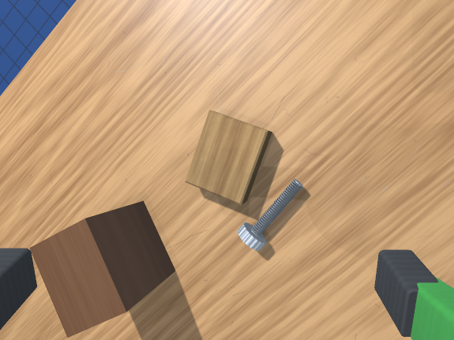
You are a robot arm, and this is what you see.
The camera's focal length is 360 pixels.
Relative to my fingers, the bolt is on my right.
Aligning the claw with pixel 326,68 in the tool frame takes 7 centimeters to the right and 5 centimeters up.
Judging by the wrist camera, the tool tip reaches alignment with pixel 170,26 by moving up.
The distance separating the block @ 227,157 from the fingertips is 12 centimeters.
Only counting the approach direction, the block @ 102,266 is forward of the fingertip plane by 8 centimeters.
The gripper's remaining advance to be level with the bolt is 11 centimeters.
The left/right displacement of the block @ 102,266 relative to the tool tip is 6 centimeters to the left.
